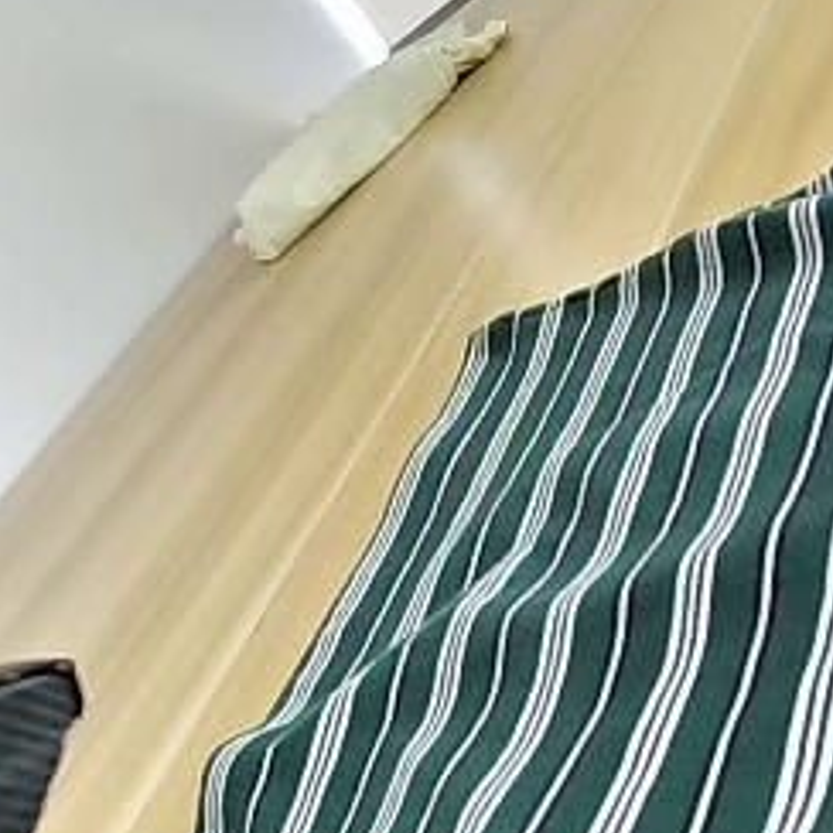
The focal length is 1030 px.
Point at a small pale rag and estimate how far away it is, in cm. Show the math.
Position in the image: (363, 124)
Opposite edges: (240, 241), (467, 29)
Apparent span = √((467 − 240)² + (241 − 29)²) = 311 px
Actual span ≈ 20.3 cm
Depth = focal length × actual span / apparent span = 1030 × 20.3 / 311 = 67.2 cm
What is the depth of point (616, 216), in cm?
38.7
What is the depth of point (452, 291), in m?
0.440
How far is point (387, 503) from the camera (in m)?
0.357
